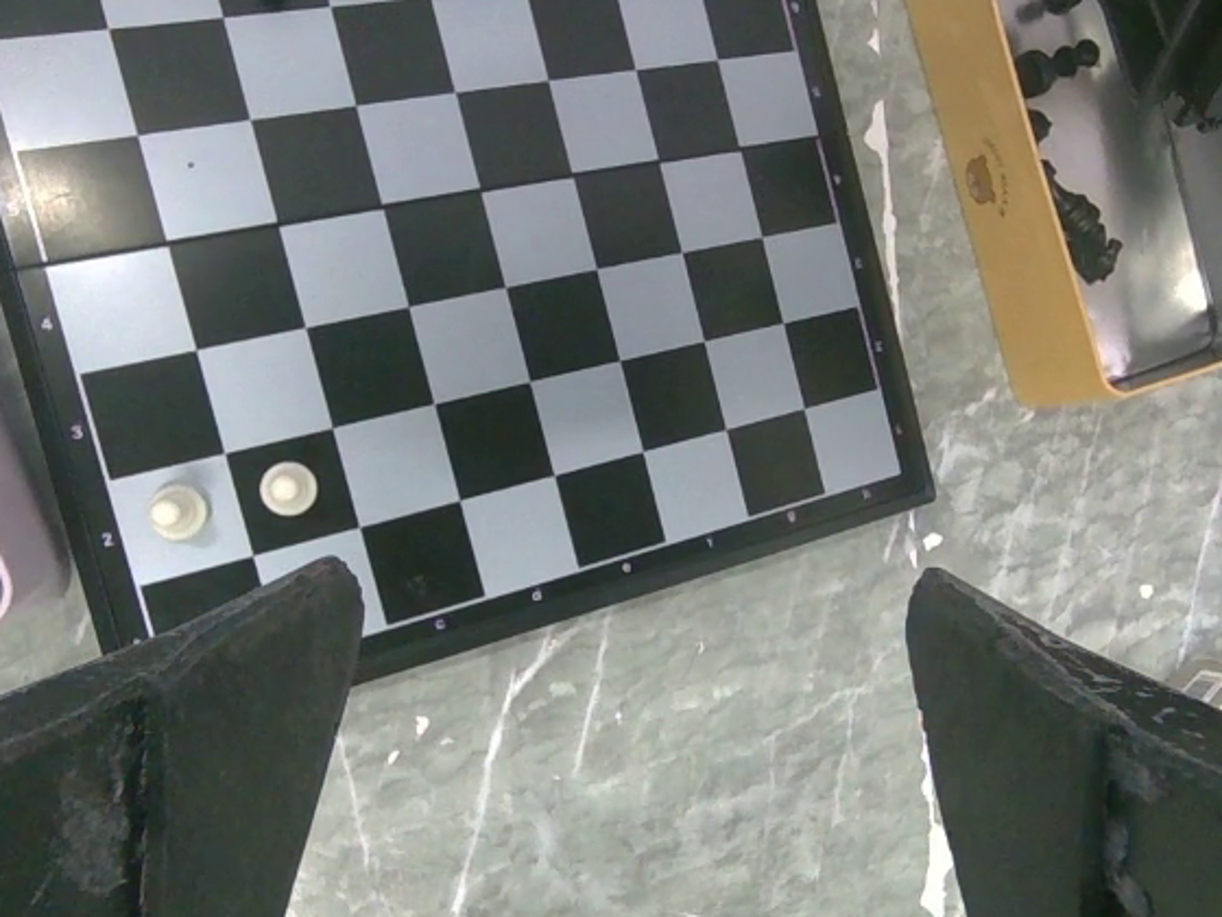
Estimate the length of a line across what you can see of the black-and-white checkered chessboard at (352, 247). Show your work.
Real size ≈ 27.8 cm
Edge pixels: (19, 335), (840, 119)
Apparent size = √((840 - 19)² + (335 - 119)²) = 849 px
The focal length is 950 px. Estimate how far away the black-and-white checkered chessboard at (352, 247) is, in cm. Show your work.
Distance = focal length × real size / apparent size = 950 × 27.8 / 849 = 31.1 cm
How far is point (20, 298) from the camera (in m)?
0.264
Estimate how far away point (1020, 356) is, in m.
0.382
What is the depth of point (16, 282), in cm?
26.4
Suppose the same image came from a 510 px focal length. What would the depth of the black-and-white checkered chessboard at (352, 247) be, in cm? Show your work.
Distance = focal length × real size / apparent size = 510 × 27.8 / 849 = 16.7 cm
